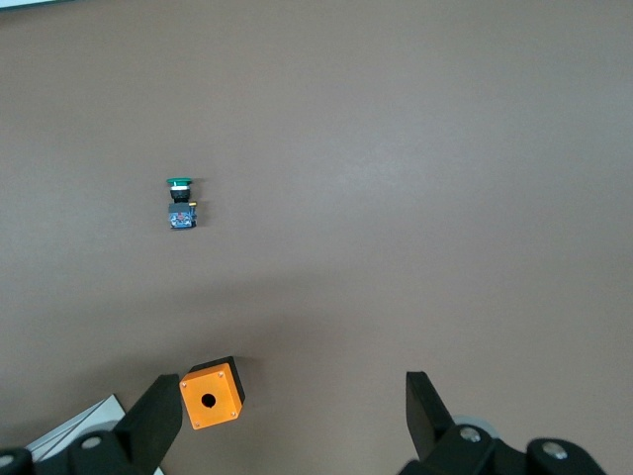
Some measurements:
Input: Report the point-to-point distance between pixel (413, 170) and the orange cube at (211, 394). (in mm)
Output: 470
Input: Less than 300 mm between the lens and the orange cube at (211, 394)? Yes or no?
Output: no
Input: What's the camera depth reading for pixel (534, 334) (mm)?
Output: 637
Input: What is the depth value of pixel (413, 170) (mm)?
Output: 617
Input: Would you say pixel (67, 447) or pixel (381, 69) is farther from the camera?
Output: pixel (381, 69)
Input: Checking: how far is pixel (306, 250) from my camera right now (mm)?
Output: 626
